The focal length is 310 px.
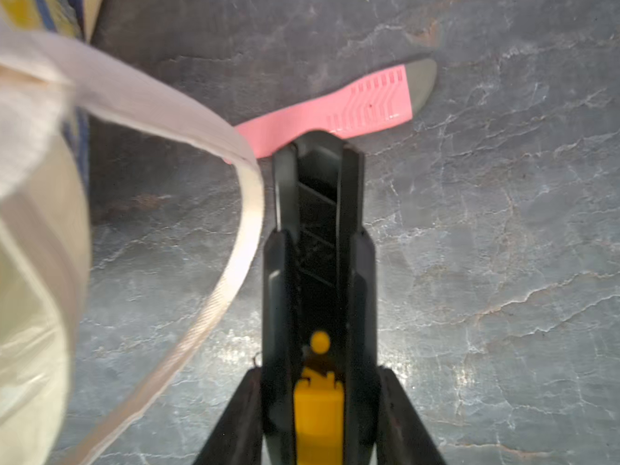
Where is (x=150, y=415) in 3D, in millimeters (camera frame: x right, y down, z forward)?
(-137, 146, 279)

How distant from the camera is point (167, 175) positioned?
9.95 inches

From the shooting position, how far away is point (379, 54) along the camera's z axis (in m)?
0.21

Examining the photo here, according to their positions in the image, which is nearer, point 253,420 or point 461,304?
point 253,420

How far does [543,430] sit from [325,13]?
1.003ft

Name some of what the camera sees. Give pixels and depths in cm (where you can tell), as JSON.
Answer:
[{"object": "dark grey art knife", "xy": [368, 104], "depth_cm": 20.0}, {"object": "cream strap handle", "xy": [228, 285]}, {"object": "flat pink plastic strip", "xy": [330, 106], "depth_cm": 21.2}]

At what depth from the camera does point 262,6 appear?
0.22 m

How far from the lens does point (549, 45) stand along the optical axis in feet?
0.62

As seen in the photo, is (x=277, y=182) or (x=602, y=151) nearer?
(x=277, y=182)

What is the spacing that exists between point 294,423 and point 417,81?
20.2 cm

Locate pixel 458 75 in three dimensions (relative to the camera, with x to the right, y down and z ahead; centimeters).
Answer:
(9.9, -9.8, 20.1)

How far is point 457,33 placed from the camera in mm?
199

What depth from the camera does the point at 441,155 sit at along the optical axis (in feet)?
0.69

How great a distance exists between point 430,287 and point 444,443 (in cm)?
10.4

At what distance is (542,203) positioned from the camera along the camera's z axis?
7.83 inches

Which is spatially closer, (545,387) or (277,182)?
(277,182)

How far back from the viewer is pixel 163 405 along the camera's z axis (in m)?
0.28

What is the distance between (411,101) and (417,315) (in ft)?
0.46
